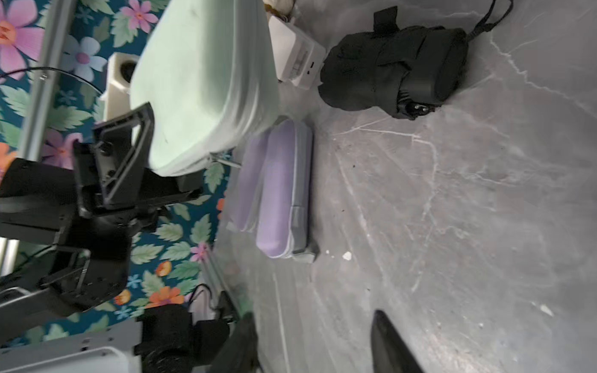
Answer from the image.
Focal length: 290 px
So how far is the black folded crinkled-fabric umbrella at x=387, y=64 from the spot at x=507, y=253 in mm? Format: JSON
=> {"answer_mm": 161}
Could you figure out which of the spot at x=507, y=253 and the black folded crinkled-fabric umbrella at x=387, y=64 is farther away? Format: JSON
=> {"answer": "black folded crinkled-fabric umbrella at x=387, y=64"}
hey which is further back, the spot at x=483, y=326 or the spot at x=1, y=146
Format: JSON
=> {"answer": "spot at x=1, y=146"}
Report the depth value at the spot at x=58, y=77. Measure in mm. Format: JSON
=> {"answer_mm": 568}
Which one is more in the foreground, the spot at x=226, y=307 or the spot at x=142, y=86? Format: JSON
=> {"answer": "spot at x=142, y=86"}
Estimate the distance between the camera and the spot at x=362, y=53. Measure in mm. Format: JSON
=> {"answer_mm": 272}
